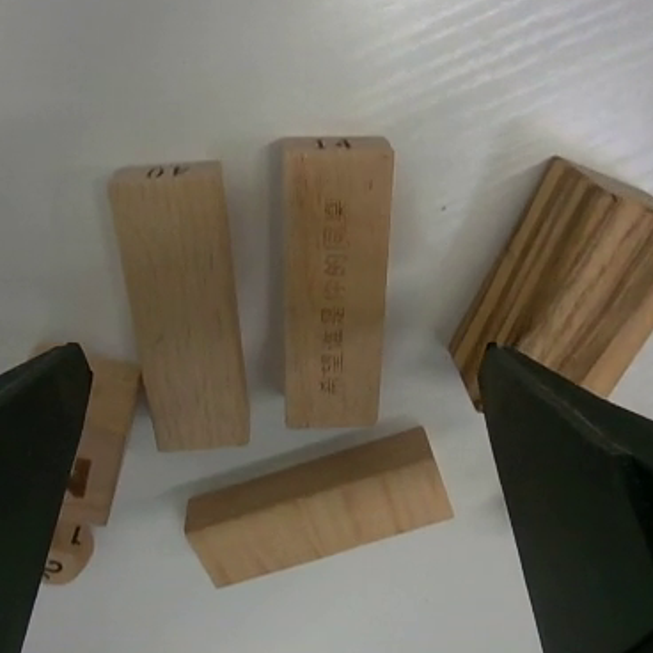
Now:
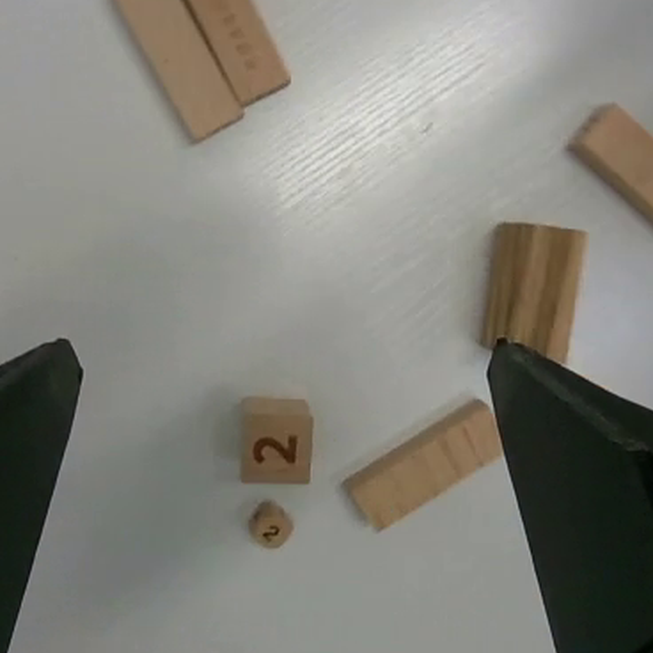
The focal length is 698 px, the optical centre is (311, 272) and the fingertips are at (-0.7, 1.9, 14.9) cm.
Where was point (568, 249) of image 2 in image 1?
out of view
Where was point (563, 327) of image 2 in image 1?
[605, 378]
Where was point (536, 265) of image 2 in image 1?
[597, 275]
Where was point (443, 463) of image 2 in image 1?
[339, 520]
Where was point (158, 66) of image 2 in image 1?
out of view
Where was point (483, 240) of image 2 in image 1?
[516, 182]
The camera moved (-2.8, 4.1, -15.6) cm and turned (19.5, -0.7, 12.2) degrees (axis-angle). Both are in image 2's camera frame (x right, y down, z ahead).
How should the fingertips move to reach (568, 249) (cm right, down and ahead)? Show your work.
Match in image 1: out of view, so can't triangulate
Estimated depth ≈ 30.2 cm
Right of the camera = (x − centre x) × depth / focal length = (568 − 311) × 30.2 / 698 = 11.1 cm
Down from the camera = (y − centre y) × depth / focal length = (249 − 272) × 30.2 / 698 = -1.0 cm
From the fingertips = (right, down, depth) − fingertips = (11.1, -1.0, 30.2) − (-0.7, 1.9, 14.9) = (11.8, -2.9, 15.3) cm
Between the fingers? no
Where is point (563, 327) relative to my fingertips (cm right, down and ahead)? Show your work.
Match in image 1: (605, 378)
Lens distortion: small
With the camera's turn undone = (605, 378) rotated by (-19.5, 0.7, -12.2) degrees = (690, 567)
Shift in y = 567 − 327 = 240 px
Pixels from centre = 567 − 272 = 295 px
Depth = (focal length × move down − pixels from centre × move ahead) / shift = (698 × 4.1 − 295 × (-15.6)) / 240 = (2861.8 − (-4602)) / 240 = 7463.8 / 240 = 31.1 cm
Right of the camera = (x − centre x) × depth / focal length = (563 − 311) × 31.1 / 698 = 11.2 cm
Down from the camera = (y − centre y) × depth / focal length = (327 − 272) × 31.1 / 698 = 2.5 cm
From the fingertips = (right, down, depth) − fingertips = (11.2, 2.5, 31.1) − (-0.7, 1.9, 14.9) = (11.9, 0.6, 16.2) cm
Between the fingers? no
